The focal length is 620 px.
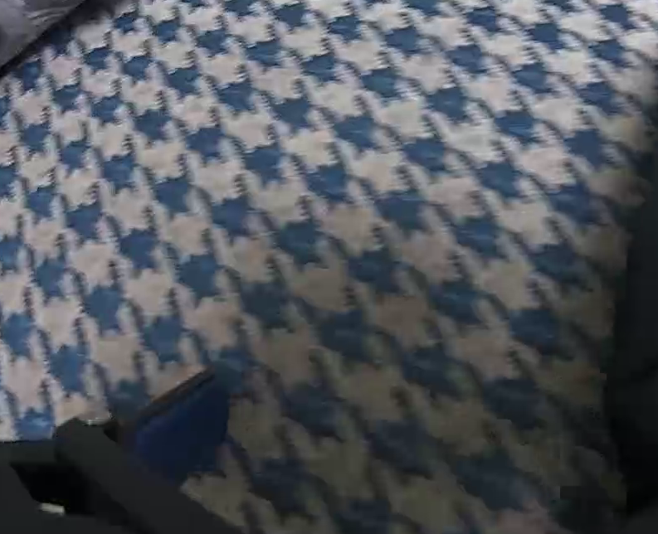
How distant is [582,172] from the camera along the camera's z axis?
18.4 centimetres

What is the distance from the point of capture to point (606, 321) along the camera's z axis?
163mm

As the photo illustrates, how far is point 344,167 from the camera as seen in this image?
0.198m

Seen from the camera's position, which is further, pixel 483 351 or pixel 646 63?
pixel 646 63

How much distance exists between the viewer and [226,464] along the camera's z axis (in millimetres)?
157

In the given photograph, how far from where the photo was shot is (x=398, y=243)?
18.3 cm

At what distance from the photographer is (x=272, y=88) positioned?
0.717 ft

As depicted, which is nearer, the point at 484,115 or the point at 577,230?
the point at 577,230

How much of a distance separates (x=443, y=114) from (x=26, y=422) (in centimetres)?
16.8

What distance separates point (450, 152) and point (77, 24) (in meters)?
0.181

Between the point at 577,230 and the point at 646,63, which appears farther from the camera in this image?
the point at 646,63

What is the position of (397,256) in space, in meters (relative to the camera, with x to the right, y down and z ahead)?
(0.020, -0.003, 0.181)

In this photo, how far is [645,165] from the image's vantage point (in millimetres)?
181

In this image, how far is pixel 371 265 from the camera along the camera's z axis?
7.12 inches

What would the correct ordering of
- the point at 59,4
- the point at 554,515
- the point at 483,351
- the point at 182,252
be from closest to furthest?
the point at 554,515, the point at 483,351, the point at 182,252, the point at 59,4

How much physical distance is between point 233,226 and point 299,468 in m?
0.078

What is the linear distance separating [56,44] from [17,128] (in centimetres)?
4.5

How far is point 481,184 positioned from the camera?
18.8cm

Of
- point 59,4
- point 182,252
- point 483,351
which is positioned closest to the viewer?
point 483,351

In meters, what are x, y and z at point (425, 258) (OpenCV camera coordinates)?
(0.028, -0.003, 0.180)

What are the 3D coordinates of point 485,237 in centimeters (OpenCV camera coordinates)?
(4.7, -0.9, 18.0)

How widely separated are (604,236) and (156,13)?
20.5 centimetres

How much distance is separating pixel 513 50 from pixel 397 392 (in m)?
0.131
